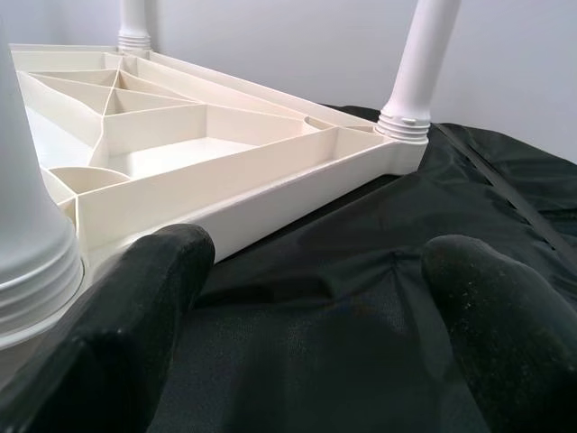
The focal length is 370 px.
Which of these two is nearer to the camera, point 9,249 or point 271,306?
point 9,249

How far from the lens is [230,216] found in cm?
20.3

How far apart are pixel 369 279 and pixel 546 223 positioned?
19.6cm

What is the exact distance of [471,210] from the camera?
0.297 m

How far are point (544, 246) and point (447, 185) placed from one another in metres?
0.102

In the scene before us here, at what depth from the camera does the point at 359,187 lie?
0.332m

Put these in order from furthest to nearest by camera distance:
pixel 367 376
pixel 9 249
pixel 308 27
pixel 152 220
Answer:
1. pixel 308 27
2. pixel 152 220
3. pixel 367 376
4. pixel 9 249

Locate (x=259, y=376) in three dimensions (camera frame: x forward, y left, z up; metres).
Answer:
(0.141, 0.011, -0.064)

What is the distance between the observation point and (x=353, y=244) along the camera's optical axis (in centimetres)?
22.7

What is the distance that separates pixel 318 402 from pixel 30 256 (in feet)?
0.353

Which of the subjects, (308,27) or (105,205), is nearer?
(105,205)

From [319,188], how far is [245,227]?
7.7 centimetres

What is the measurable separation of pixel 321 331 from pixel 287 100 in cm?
32.0

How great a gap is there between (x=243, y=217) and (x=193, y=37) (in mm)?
505

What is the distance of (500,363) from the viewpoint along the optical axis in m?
0.068

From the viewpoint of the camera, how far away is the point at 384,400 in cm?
13.5

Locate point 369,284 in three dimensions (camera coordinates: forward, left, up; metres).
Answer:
(0.194, -0.043, -0.039)

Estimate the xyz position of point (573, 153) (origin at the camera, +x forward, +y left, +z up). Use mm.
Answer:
(641, -505, 102)

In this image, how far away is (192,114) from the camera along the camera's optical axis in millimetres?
361

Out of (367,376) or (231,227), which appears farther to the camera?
(231,227)

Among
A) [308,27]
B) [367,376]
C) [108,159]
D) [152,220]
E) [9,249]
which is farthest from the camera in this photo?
[308,27]

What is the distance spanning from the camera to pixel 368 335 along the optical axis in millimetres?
164

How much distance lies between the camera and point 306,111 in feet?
1.350
